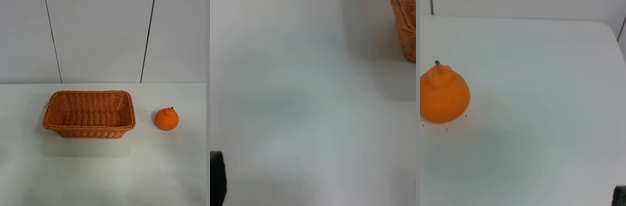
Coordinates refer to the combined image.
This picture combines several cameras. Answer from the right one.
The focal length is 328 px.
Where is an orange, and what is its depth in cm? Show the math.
Location: (441, 94)
Endpoints: (421, 116), (460, 75)
Span in the image = √((460 - 421)² + (116 - 75)²) = 57 px
Real span ≈ 8.1 cm
Distance from the camera = focal length · real span / span in the image = 328 · 8.1 / 57 = 46.6 cm
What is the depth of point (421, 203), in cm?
40.6
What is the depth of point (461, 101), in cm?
46.1
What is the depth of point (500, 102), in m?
0.516
